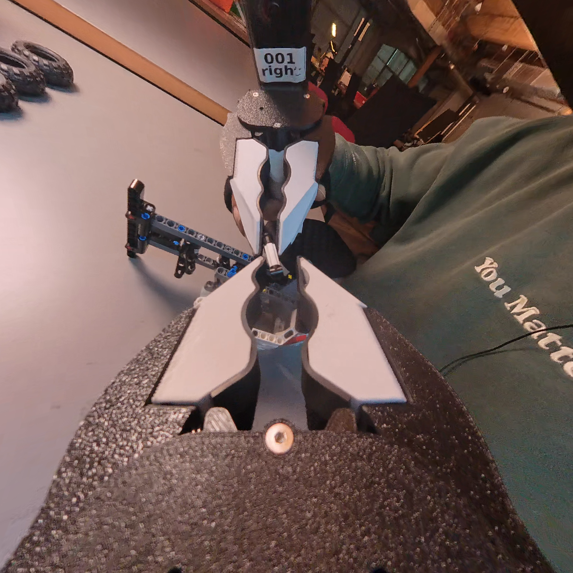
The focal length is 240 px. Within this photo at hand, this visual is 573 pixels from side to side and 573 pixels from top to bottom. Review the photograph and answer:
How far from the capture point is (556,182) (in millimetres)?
241

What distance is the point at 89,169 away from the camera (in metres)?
0.266

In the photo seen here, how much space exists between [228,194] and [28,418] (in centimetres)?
22.0

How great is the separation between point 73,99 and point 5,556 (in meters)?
0.456

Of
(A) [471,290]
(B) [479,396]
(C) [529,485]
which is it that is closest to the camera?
(C) [529,485]

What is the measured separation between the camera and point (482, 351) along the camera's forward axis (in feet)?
0.707

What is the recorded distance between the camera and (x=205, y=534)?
40 mm

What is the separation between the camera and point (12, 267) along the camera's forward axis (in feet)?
0.574

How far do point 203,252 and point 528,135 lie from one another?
16.03 inches

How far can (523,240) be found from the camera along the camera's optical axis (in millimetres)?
233

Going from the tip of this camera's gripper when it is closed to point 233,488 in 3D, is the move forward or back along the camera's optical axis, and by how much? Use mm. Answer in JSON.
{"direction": "back", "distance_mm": 108}

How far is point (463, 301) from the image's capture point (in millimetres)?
242

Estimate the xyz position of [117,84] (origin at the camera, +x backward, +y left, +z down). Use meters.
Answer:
(-0.401, 0.283, -0.338)

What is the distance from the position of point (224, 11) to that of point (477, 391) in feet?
10.427

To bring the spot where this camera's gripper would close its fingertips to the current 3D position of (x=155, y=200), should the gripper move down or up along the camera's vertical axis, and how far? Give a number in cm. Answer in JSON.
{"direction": "up", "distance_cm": 9.0}

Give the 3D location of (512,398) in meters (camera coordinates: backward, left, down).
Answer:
(-0.191, -0.180, 0.089)

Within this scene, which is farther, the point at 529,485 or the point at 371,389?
the point at 529,485

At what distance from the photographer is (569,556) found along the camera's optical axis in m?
0.149

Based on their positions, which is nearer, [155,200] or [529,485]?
[529,485]

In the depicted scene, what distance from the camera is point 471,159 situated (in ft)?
0.996

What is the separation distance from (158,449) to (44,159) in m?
0.332

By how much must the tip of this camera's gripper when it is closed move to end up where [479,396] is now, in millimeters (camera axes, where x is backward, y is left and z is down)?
(-52, -164, 108)

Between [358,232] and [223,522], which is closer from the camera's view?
[223,522]

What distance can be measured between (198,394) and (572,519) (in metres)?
0.254

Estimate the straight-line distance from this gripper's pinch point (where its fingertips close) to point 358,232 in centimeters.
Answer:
266.4

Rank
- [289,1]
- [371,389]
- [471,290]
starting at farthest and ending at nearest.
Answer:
[471,290] > [289,1] > [371,389]

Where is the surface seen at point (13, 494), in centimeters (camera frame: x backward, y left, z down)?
(-12.0, 13.6, 10.3)
